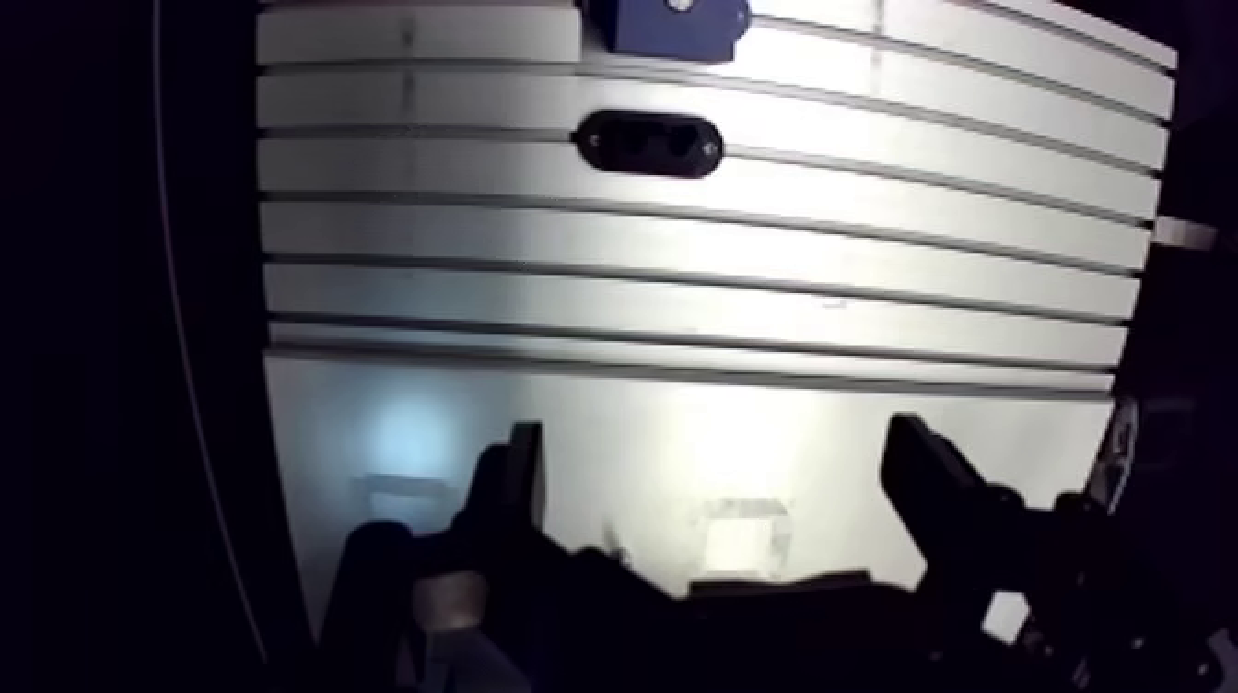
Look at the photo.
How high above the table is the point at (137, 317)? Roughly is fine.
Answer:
61 mm.
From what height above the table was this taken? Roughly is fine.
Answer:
517 mm.
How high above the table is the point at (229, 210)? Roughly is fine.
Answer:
0 mm.
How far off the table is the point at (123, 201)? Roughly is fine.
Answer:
55 mm.
